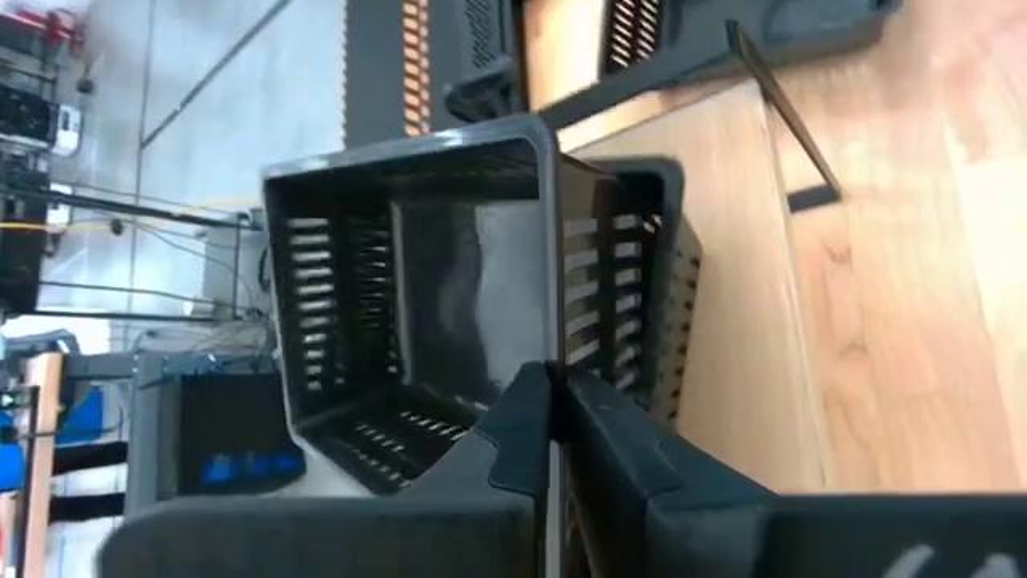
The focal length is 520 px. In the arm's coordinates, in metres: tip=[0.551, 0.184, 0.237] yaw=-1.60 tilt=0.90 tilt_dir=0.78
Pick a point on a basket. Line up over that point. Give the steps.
Basket: pixel (466, 246)
Going straight down, the gripper lands at: (709, 392)
Error right in the image ~ -0.072 m
Error up in the image ~ 0.055 m
Image right, in the arm's axes = (cos(yaw), sin(yaw)) = (cos(-1.60), sin(-1.60)) = (-0.029, -1.000)
Image up, in the arm's axes = (-sin(yaw), cos(yaw)) = (1.000, -0.029)
Move = error right * image right + error up * image up = -0.072 * (-0.029, -1.000) + 0.055 * (1.000, -0.029) = (0.057, 0.070) m
Target = tip + move = (0.551, 0.184) + (0.057, 0.070) = (0.608, 0.254) m
Length of the move = sqrt(0.057**2 + 0.070**2) = 0.090 m
Lined up before moving (within 0.02 m)? 0.090 >= 0.02, so no
